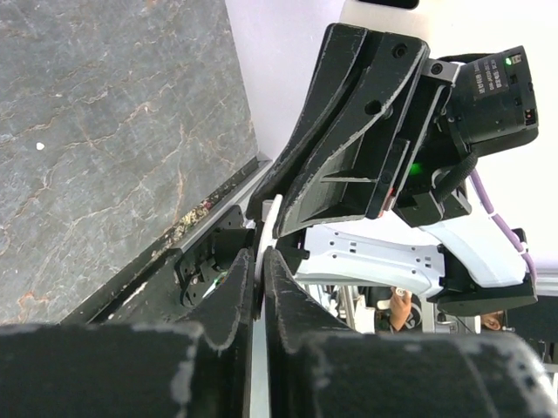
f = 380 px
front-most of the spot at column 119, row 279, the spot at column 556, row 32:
spot at column 119, row 279
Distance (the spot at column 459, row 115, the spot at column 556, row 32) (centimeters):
49.1
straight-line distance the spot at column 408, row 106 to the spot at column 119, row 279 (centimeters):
34.1
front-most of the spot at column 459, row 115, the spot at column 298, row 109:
spot at column 459, row 115
